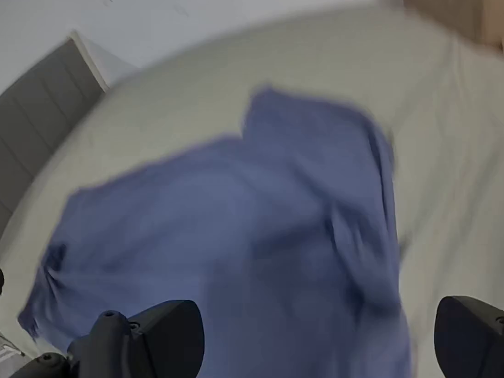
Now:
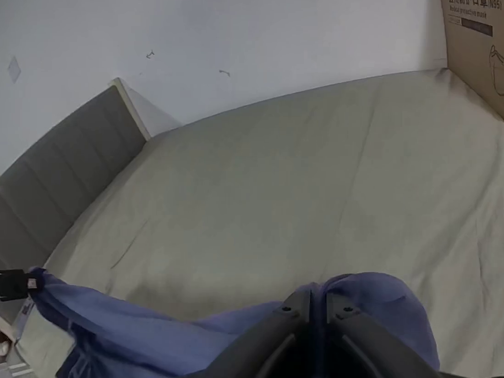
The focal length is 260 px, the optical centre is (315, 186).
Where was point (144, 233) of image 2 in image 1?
[105, 158]
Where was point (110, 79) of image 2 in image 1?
[66, 31]
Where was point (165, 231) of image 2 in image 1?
[126, 149]
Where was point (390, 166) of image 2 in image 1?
[346, 63]
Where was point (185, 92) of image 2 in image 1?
[142, 36]
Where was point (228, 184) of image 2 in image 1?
[188, 98]
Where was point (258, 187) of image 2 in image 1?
[218, 94]
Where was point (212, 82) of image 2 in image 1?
[169, 22]
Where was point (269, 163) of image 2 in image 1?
[228, 76]
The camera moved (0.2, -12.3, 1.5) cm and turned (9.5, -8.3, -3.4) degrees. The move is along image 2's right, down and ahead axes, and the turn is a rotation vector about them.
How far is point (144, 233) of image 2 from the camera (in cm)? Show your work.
Same point in image 1: (105, 158)
Lens distortion: too large to triangulate
Depth: about 55.0 cm
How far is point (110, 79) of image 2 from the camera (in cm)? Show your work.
Same point in image 1: (66, 31)
Lens distortion: too large to triangulate
Depth: about 104.6 cm
